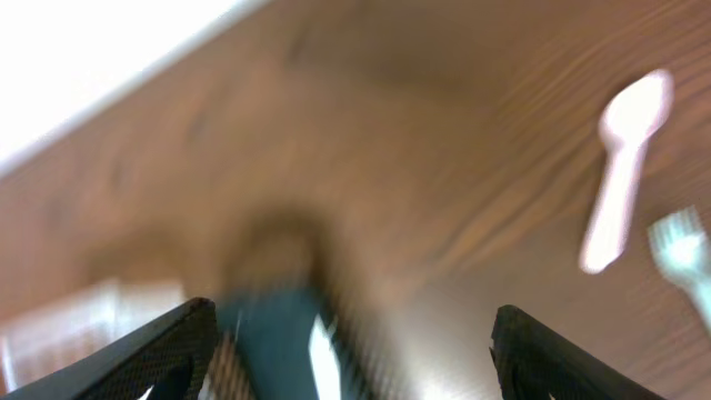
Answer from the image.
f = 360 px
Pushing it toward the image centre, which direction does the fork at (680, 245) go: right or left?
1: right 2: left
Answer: 2
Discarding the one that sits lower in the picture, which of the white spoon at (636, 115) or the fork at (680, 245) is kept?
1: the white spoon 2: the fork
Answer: 1
